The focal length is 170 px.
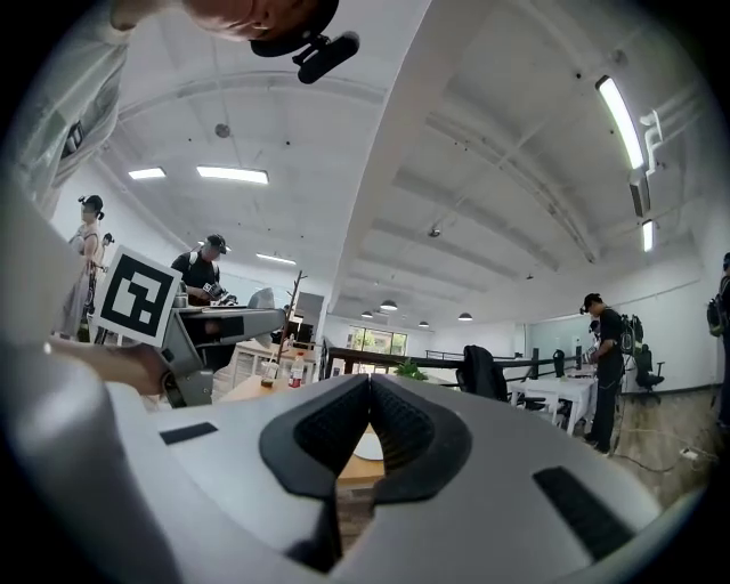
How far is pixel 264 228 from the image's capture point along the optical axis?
14.810 feet

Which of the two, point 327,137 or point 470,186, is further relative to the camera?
point 470,186

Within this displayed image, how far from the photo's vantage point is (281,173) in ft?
8.776

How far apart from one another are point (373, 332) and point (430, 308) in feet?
9.502

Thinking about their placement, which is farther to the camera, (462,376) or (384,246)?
(384,246)

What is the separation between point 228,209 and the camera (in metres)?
3.692

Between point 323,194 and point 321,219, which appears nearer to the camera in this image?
point 323,194

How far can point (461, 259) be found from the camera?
14.322 feet

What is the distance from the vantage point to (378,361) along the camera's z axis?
1.292 m

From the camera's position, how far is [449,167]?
6.887 ft

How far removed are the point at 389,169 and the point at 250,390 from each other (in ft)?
4.947

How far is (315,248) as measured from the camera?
5.237 meters

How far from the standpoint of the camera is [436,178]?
2356 mm

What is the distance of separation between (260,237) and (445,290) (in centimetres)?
689.4

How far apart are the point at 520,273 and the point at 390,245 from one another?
4.255 m

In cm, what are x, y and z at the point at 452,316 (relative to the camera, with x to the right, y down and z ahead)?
(372.6, 114.1, 709.0)

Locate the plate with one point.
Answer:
(367, 448)

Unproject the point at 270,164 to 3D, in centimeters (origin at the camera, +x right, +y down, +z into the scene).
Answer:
(-174.7, -227.9, 247.0)
